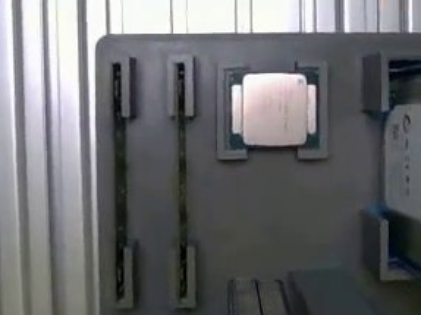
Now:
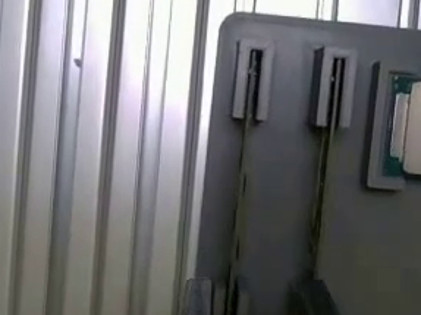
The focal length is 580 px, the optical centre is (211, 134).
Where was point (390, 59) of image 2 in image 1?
[225, 59]
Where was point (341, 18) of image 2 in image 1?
[188, 30]
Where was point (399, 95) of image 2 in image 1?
[234, 86]
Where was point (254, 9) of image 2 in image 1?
[122, 31]
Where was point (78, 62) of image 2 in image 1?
out of view
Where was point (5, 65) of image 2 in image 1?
out of view
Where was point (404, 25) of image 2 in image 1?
[239, 30]
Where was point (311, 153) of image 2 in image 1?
[174, 137]
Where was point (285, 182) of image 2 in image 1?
[158, 163]
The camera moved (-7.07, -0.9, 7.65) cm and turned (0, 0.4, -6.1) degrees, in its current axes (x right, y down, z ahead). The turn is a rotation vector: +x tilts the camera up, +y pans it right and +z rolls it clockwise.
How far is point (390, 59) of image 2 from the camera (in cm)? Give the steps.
In image 1: (225, 59)
Lens distortion: small
Without the rotation = (225, 59) rotated by (0, -0.4, 6.1) degrees = (229, 61)
Disparity in x = 229 − 390 = -161 px
Pixels from centre = 229 − 211 = 18 px
Depth = (focal length × move right − pixels from centre × move ahead) / disparity = (580 × (-7.07) − 18 × 7.65) / (-161) = (-4100.6 − 137.7) / (-161) = -4238.3 / (-161) = 26.3 cm
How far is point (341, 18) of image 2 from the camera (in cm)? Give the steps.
In image 1: (188, 30)
Lens distortion: small
Without the rotation = (188, 30) rotated by (0, -0.4, 6.1) degrees = (195, 28)
Disparity in x = 195 − 341 = -146 px
Pixels from centre = 195 − 211 = -16 px
Depth = (focal length × move right − pixels from centre × move ahead) / disparity = (580 × (-7.07) − (-16) × 7.65) / (-146) = (-4100.6 − (-122.4)) / (-146) = -3978.2 / (-146) = 27.2 cm
